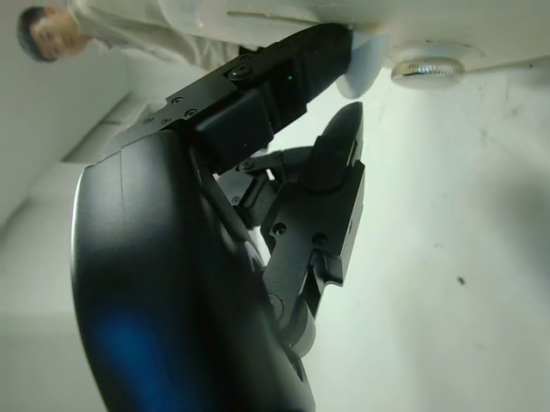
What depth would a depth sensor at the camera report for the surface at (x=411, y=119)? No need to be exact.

approximately 17 cm

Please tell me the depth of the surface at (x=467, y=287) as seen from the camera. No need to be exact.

approximately 14 cm

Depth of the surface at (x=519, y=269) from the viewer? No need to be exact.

approximately 12 cm

